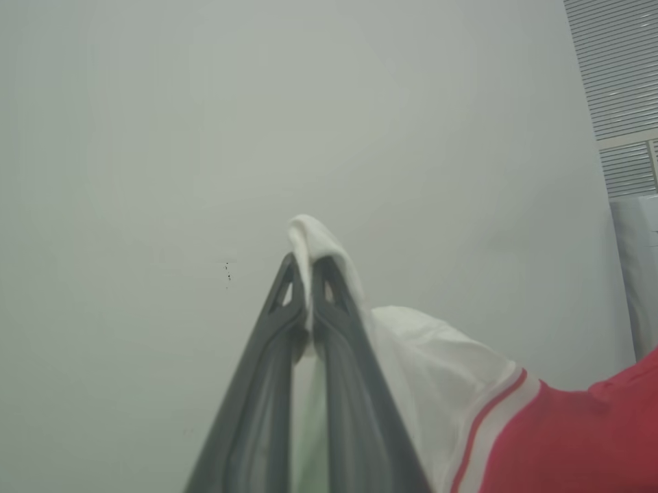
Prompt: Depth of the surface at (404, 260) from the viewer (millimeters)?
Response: Roughly 658 millimeters.

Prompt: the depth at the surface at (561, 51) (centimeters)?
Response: Roughly 73.7 centimeters.

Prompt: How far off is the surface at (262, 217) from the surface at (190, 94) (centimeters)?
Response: Roughly 25.4 centimeters.

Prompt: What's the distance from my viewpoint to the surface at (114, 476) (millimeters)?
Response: Roughly 502 millimeters.

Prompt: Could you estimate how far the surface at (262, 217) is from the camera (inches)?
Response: Roughly 24.1 inches.

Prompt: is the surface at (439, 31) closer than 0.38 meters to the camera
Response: No.

